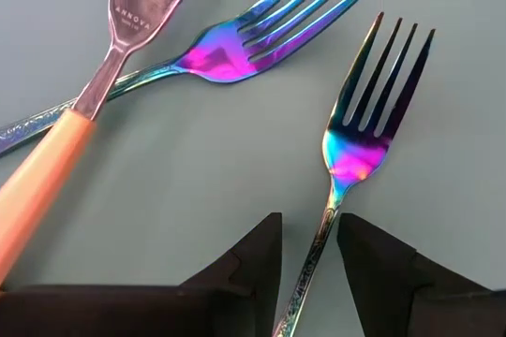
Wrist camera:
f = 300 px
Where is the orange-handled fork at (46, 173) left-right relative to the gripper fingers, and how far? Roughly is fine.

4 inches to the left

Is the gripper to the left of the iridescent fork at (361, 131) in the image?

yes

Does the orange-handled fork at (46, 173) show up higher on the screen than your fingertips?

yes

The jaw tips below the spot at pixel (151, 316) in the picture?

no

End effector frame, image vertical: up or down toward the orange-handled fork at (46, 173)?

up

